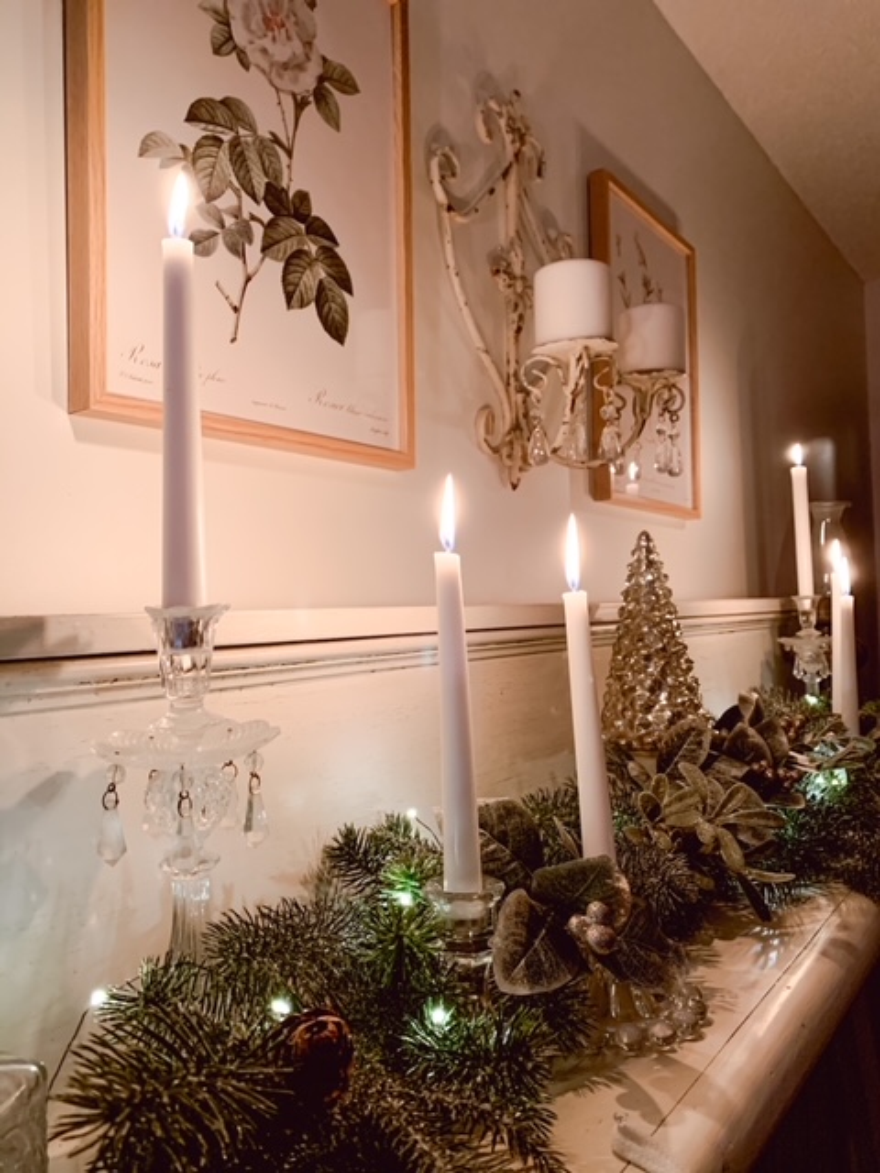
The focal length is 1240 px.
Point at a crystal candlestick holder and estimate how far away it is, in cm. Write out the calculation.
Location: (187, 768)
Opposite edges: (184, 955), (187, 607)
Span in pixels = √((187 - 184)² + (955 - 607)²) = 348 px
Physical span ≈ 21.6 cm
Distance = focal length · physical span / span in pixels = 1240 · 21.6 / 348 = 77.0 cm
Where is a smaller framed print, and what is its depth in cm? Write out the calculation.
Location: (648, 358)
Opposite edges: (607, 171), (659, 512)
Span in pixels = √((659 - 607)² + (512 - 171)²) = 345 px
Physical span ≈ 45.2 cm
Distance = focal length · physical span / span in pixels = 1240 · 45.2 / 345 = 162.5 cm
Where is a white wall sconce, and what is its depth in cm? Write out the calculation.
Location: (565, 330)
Opposite edges: (477, 107), (631, 481)
Span in pixels = √((631 - 477)² + (481 - 107)²) = 404 px
Physical span ≈ 44.4 cm
Distance = focal length · physical span / span in pixels = 1240 · 44.4 / 404 = 136.3 cm
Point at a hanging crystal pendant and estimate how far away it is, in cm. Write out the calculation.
Location: (112, 820)
Opposite edges: (110, 866), (114, 765)
Span in pixels = √((114 - 110)² + (866 - 765)²) = 101 px
Physical span ≈ 6.3 cm
Distance = focal length · physical span / span in pixels = 1240 · 6.3 / 101 = 77.3 cm
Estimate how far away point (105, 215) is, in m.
0.892
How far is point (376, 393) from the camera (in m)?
1.129
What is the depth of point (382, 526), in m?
1.150
